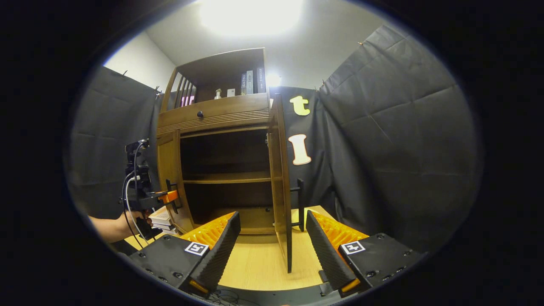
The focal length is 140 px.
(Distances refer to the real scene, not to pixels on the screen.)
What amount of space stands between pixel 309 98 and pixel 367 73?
88.7 centimetres

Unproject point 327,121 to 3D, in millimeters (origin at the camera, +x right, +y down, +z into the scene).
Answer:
(524, -373, 1210)

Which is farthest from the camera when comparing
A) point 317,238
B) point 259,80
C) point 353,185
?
point 353,185

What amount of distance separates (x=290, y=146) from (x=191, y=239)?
1.26m

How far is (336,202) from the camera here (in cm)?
105.1

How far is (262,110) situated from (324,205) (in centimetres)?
120.5

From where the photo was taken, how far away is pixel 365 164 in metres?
0.74

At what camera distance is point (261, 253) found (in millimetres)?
470

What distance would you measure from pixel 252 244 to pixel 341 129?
107.7cm

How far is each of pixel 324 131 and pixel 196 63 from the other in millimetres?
1298

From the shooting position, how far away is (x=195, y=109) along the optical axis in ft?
1.65

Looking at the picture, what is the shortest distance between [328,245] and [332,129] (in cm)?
122.7

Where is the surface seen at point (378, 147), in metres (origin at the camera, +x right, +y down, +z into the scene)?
(0.585, -0.054, 0.595)

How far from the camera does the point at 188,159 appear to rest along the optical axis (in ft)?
2.50

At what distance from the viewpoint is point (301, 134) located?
131.7 centimetres

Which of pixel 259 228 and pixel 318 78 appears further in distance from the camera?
pixel 318 78

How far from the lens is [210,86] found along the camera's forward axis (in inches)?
33.55

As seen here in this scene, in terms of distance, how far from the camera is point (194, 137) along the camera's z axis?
557 mm

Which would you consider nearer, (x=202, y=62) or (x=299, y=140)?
(x=202, y=62)

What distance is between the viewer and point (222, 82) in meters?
0.85

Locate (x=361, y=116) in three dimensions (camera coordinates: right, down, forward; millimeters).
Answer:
(564, -283, 705)

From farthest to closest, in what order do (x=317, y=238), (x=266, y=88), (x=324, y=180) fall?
(x=324, y=180), (x=266, y=88), (x=317, y=238)

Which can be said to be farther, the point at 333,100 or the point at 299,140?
the point at 299,140
